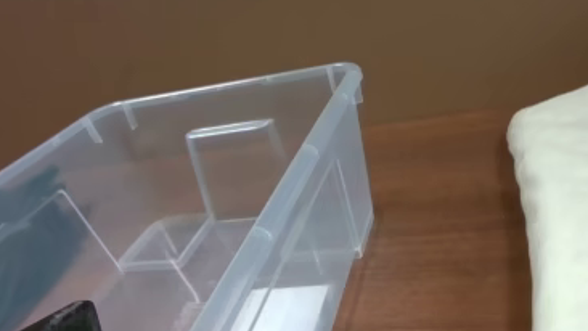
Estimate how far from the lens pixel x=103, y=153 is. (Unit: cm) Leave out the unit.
51.4
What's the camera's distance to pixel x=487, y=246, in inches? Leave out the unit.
15.0
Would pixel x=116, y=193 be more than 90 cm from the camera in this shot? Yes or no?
No.
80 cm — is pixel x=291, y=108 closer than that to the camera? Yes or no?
Yes.
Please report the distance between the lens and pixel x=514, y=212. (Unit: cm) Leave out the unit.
40.5
